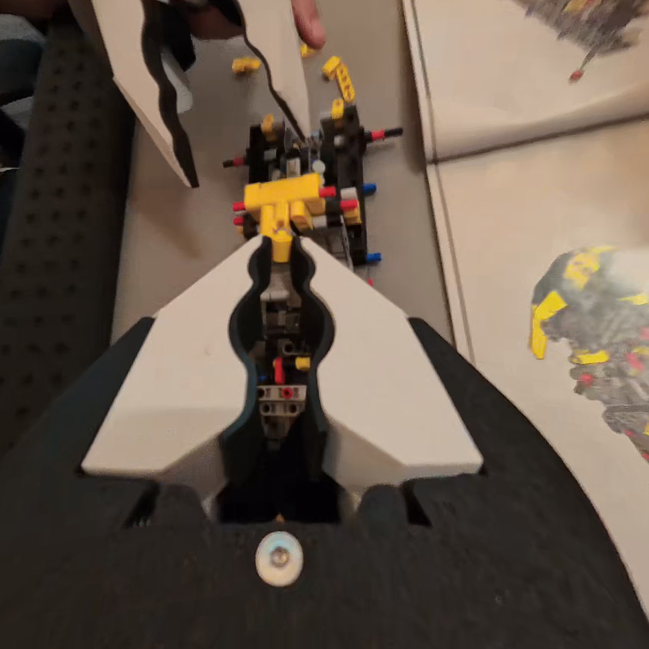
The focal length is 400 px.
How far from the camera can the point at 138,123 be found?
32.1 cm

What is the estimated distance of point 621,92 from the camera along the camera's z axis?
0.697 ft

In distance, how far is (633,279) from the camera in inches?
8.40

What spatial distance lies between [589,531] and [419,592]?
28mm

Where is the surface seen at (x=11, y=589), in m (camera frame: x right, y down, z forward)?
(-0.040, 0.033, 0.051)

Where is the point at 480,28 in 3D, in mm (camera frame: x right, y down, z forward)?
(98, -192, 248)

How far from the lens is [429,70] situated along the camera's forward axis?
0.805 feet

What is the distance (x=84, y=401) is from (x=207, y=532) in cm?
3.7

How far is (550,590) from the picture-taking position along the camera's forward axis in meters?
0.057

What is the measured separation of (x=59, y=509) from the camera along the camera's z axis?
0.058 m

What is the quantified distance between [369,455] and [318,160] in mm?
209

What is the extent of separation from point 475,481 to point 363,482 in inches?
0.69

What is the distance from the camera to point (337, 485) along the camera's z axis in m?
0.214

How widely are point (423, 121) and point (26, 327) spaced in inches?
12.16

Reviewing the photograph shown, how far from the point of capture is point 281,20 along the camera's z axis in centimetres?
16.3

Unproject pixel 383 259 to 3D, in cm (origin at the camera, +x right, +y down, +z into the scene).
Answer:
(3.4, -4.2, 24.9)

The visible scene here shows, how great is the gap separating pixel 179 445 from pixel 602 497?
20.8 cm

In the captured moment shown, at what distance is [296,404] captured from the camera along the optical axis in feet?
0.734
